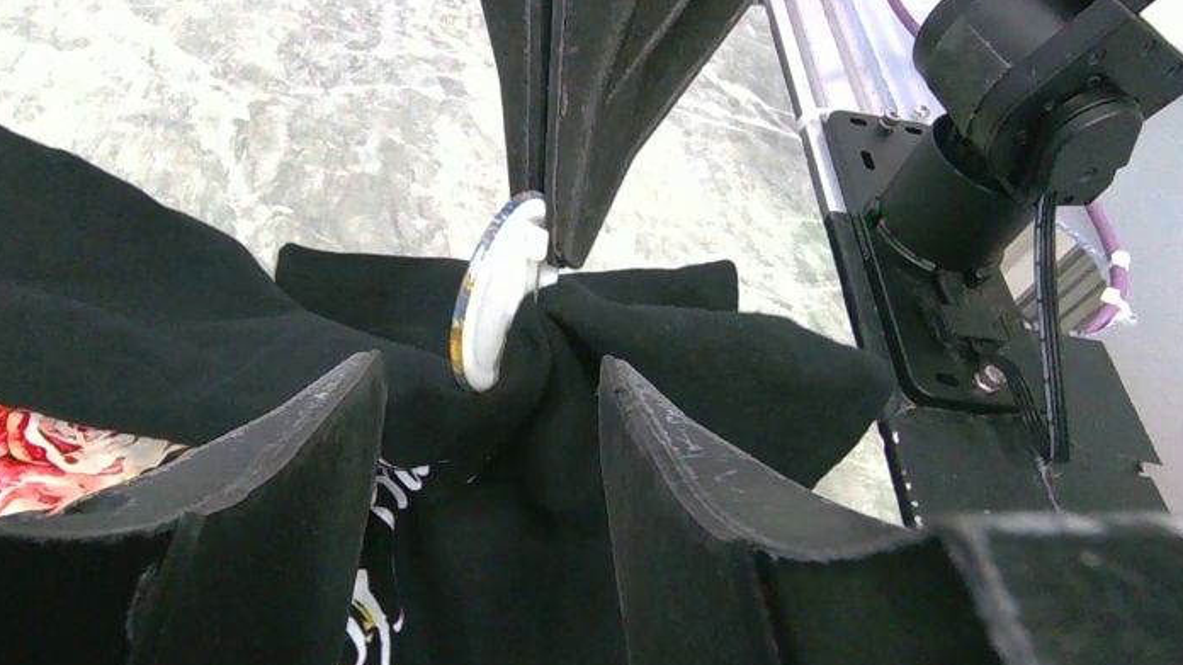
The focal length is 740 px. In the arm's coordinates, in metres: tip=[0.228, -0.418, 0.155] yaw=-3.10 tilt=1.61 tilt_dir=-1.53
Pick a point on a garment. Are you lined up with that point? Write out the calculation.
Garment: at (73, 306)
Going straight down, the gripper lands at: (489, 373)
Gap right in the image ≈ -0.142 m
Gap up in the image ≈ 0.075 m
Image right, in the arm's axes = (cos(yaw), sin(yaw)) = (cos(-3.10), sin(-3.10)) = (-0.999, -0.042)
Image up, in the arm's axes = (-sin(yaw), cos(yaw)) = (0.042, -0.999)
Move = gap right × image right + gap up × image up = -0.142 × (-0.999, -0.042) + 0.075 × (0.042, -0.999) = (0.145, -0.069) m
New position = tip + move = (0.228, -0.418) + (0.145, -0.069) = (0.373, -0.487) m
Distance to move = √(0.145² + (-0.069)²) = 0.161 m
Lined up (within 0.02 m)? 0.161 ≥ 0.02, so no
